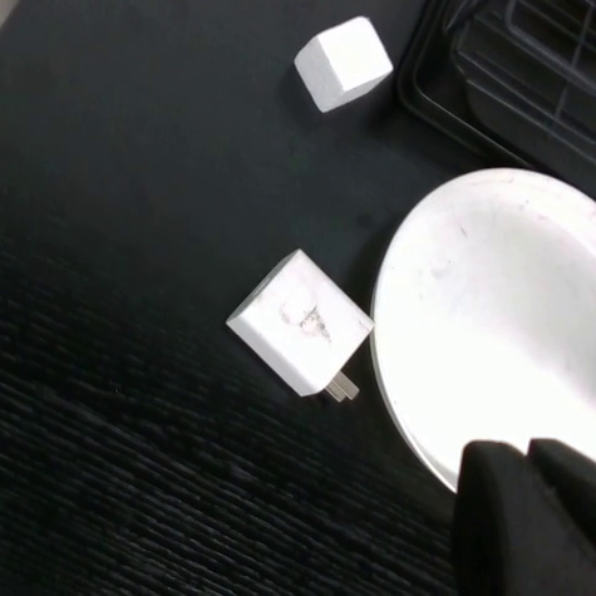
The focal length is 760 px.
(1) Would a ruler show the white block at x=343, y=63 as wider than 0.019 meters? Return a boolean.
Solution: true
